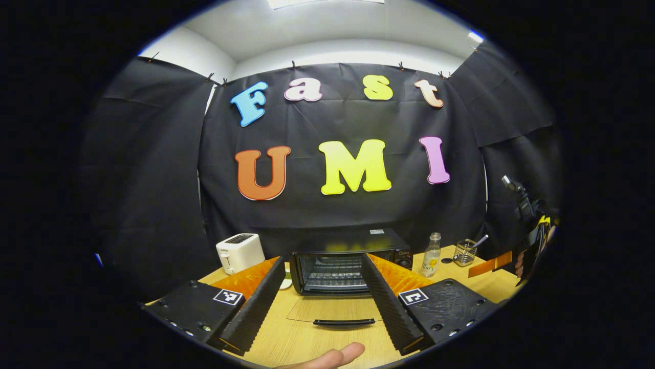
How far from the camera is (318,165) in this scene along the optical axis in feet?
2.422

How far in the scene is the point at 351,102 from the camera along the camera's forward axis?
769 mm

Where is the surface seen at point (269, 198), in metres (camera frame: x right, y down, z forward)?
(-0.257, 0.055, 0.720)

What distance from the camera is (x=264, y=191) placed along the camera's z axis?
72.2 cm

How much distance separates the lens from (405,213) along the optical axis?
0.677m

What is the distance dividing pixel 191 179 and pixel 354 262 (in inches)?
33.15

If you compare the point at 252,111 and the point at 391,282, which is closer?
the point at 391,282

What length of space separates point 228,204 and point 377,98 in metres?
1.019

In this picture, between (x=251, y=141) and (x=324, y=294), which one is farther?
(x=251, y=141)

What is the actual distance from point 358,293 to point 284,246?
1.452ft

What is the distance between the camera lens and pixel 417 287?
0.236 ft

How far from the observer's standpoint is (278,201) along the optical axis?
0.719m

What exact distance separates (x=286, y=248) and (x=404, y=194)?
0.611 metres

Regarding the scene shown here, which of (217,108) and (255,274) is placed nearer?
(255,274)

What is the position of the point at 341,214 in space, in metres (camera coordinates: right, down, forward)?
(0.068, 0.136, 0.699)

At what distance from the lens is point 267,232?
699 mm

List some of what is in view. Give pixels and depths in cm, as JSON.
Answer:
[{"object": "white toaster", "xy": [239, 252], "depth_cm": 46.2}, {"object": "black electric oven", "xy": [353, 256], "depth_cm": 35.2}]

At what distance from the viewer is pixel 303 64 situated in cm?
80.0
